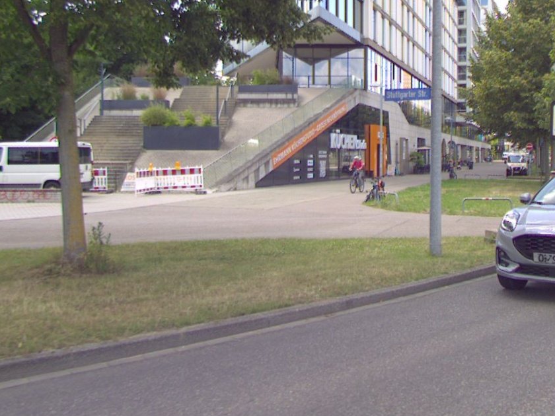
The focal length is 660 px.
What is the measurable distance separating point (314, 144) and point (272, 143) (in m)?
5.15

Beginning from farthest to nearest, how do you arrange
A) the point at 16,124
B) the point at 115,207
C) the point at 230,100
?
the point at 16,124 > the point at 230,100 > the point at 115,207

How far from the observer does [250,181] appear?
32.3 metres

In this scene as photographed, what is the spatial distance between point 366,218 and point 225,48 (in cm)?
692

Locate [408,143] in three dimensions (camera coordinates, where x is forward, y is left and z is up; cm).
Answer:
(6532, -1326, 622)

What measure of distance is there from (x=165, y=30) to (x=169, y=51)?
1075mm

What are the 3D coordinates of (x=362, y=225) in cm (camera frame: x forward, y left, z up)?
(1610, -209, -41)

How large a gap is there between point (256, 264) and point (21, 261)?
3.87 m

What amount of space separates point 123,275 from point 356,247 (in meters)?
4.77

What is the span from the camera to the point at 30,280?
30.4 ft

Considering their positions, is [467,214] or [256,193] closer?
[467,214]

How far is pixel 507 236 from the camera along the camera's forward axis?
7912mm

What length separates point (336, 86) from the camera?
1838 inches

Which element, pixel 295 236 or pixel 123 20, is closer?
pixel 123 20

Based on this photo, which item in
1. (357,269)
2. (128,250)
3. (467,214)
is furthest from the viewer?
(467,214)

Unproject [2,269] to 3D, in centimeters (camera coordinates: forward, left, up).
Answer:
(1013, 411, -88)

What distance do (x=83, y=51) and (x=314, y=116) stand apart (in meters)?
30.1

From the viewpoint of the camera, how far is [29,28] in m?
9.59

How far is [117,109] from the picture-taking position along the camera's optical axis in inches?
1570

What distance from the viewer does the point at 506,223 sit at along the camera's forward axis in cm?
805

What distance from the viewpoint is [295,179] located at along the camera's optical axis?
37.2 m

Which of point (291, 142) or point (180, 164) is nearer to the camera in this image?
point (180, 164)

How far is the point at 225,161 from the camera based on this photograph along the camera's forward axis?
32.7m
